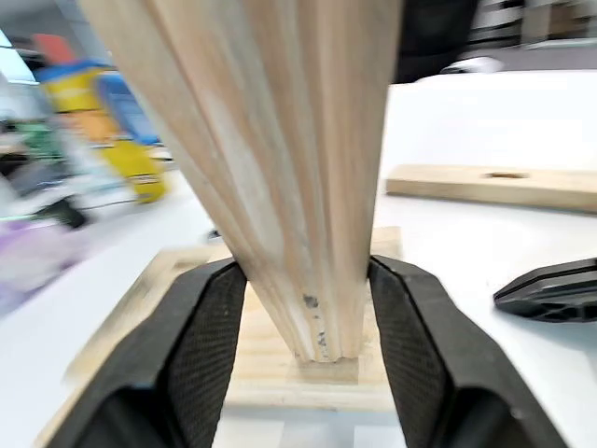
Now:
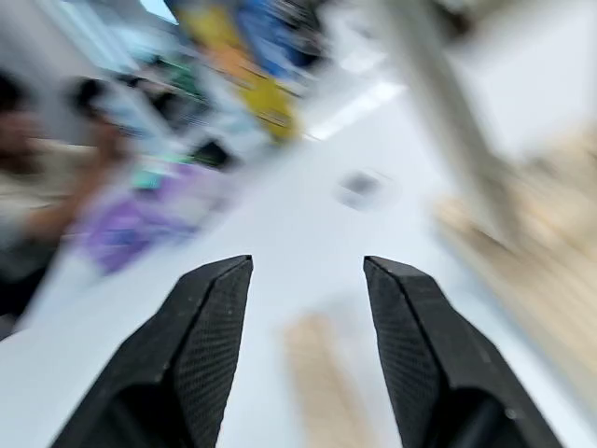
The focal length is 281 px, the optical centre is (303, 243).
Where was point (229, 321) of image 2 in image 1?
on the gripper
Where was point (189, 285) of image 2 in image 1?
on the gripper
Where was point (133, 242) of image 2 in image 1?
out of view
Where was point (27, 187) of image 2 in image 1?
out of view
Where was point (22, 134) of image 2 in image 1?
out of view
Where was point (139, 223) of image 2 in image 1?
out of view
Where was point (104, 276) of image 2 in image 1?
out of view
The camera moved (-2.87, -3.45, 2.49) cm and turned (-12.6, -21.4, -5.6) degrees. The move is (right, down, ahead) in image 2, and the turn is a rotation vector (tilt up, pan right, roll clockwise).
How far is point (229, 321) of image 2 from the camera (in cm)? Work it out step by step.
Same point in image 1: it moves with the camera, so can't triangulate
Estimated depth ≈ 7.9 cm
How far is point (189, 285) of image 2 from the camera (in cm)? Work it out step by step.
Same point in image 1: it moves with the camera, so can't triangulate
Estimated depth ≈ 7.0 cm
